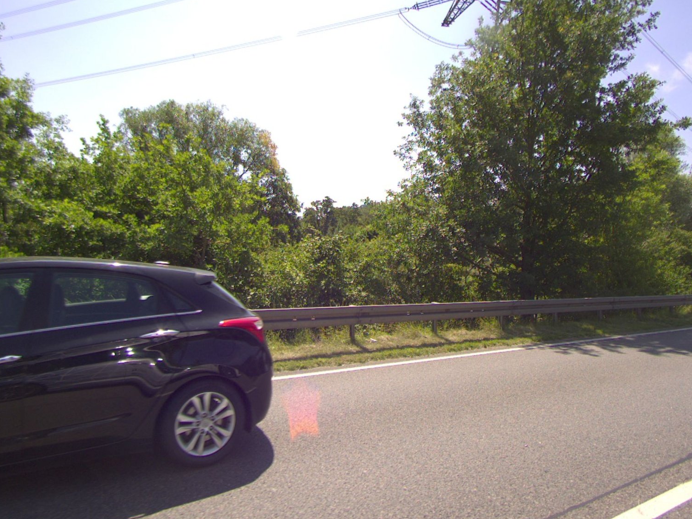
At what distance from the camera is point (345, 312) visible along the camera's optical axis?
161 inches

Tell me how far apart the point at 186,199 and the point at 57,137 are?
12.0 feet

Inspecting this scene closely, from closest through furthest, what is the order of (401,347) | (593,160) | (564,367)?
(564,367) → (401,347) → (593,160)

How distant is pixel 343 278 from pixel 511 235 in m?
4.79

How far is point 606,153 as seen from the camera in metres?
14.6

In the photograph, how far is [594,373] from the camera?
644cm

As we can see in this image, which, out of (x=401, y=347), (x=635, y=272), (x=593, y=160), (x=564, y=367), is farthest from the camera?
(x=635, y=272)

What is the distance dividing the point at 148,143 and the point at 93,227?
6.76 ft

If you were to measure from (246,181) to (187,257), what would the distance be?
263 centimetres

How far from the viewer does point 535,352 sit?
26.1ft

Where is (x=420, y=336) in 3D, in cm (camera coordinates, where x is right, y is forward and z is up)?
(135, 850, -137)

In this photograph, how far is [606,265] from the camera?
60.1ft

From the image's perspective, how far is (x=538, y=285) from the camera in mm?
14437

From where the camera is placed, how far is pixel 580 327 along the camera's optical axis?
10781 millimetres

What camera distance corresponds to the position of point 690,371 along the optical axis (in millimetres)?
6821

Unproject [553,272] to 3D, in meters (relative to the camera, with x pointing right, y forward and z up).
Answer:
(6.14, 14.03, -0.38)

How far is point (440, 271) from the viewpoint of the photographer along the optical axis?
16961 millimetres

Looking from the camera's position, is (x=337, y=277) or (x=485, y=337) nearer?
(x=485, y=337)

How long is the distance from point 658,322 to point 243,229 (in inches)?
436

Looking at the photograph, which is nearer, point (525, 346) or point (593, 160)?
point (525, 346)

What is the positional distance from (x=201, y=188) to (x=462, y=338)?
695cm

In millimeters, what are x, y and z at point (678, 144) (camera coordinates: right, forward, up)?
(30359, 44165, 10092)

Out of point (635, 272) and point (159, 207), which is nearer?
point (159, 207)
